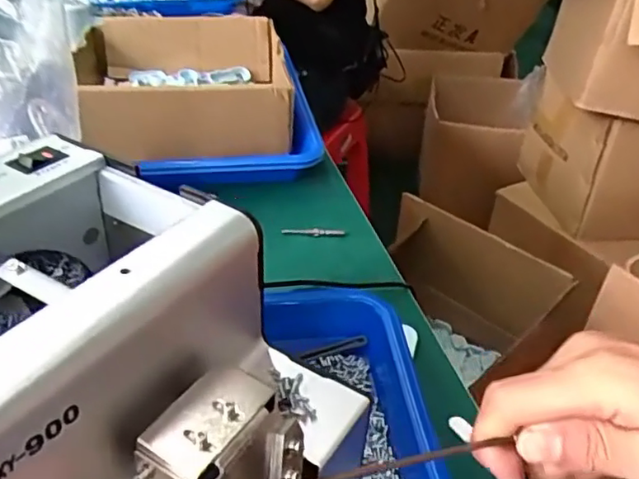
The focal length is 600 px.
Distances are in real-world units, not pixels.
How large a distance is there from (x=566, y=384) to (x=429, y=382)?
13.2 centimetres

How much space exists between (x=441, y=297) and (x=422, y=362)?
71.6 centimetres

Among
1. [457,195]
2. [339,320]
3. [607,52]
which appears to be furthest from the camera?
[457,195]

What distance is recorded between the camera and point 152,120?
1.635ft

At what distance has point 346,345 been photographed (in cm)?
37.4

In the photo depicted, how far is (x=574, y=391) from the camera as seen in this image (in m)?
0.242

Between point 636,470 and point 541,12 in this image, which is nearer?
point 636,470

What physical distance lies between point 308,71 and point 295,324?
885 mm

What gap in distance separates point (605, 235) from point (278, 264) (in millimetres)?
1030

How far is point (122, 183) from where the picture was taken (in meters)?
0.261

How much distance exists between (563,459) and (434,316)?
920 mm

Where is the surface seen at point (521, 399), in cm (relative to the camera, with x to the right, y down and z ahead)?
(8.2, 6.5, 24.5)

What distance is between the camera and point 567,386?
0.796 ft

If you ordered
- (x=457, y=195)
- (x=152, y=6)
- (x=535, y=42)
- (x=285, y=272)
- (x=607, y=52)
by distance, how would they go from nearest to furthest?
1. (x=285, y=272)
2. (x=152, y=6)
3. (x=607, y=52)
4. (x=457, y=195)
5. (x=535, y=42)

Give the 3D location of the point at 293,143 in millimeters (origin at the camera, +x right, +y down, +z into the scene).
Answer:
(-24, -87, 545)

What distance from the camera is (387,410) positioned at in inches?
13.28

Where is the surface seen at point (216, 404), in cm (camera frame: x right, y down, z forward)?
(-3.6, 5.7, 21.0)

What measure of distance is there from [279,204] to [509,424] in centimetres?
29.7

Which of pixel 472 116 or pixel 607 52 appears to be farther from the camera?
pixel 472 116

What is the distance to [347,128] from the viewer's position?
1322mm

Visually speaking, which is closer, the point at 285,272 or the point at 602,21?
the point at 285,272

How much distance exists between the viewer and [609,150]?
119.8 cm

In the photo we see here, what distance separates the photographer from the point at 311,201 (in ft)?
1.693
